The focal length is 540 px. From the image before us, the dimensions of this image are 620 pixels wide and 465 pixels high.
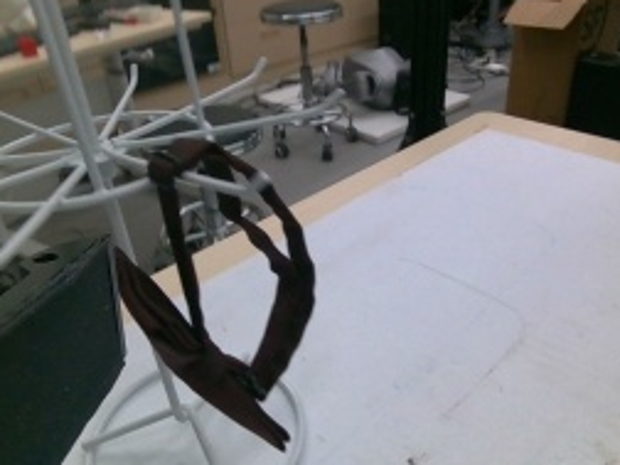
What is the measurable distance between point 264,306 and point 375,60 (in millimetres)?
2233

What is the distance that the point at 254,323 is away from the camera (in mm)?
436

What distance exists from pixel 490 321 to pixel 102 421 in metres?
0.29

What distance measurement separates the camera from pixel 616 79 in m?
2.13

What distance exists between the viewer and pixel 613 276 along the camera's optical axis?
18.01 inches

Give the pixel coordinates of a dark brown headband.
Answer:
(225,291)

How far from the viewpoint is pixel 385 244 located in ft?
1.71

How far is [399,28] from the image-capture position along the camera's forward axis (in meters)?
3.27

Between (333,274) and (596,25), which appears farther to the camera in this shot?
(596,25)

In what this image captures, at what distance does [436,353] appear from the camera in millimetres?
395

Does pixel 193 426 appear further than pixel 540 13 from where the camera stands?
No

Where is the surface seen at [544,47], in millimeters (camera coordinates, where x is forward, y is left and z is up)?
(2293, -1028, 806)

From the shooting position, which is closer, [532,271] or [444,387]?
[444,387]

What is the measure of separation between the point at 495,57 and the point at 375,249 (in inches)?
135.33

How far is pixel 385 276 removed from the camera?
47.8 centimetres

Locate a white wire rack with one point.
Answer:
[65, 156]

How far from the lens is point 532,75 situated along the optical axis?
2390mm

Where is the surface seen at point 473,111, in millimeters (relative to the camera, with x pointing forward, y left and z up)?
(2694, -835, 614)

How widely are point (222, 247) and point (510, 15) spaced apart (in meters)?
2.19
